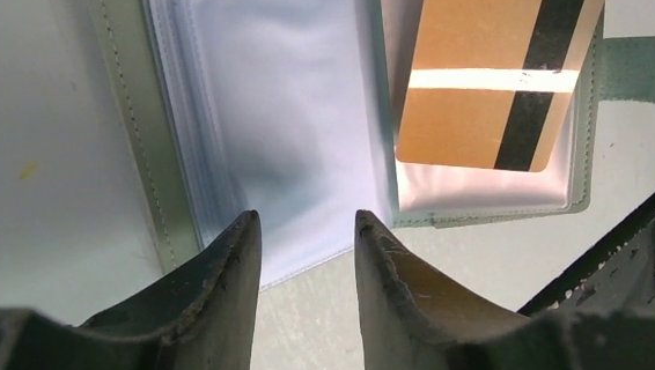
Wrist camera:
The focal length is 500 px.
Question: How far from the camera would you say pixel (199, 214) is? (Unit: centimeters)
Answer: 15.2

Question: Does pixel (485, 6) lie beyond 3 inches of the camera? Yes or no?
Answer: yes

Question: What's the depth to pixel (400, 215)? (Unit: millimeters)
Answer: 188

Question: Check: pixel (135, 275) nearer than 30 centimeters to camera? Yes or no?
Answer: yes

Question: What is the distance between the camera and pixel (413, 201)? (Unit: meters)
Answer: 0.186

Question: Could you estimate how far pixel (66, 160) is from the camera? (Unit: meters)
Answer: 0.129

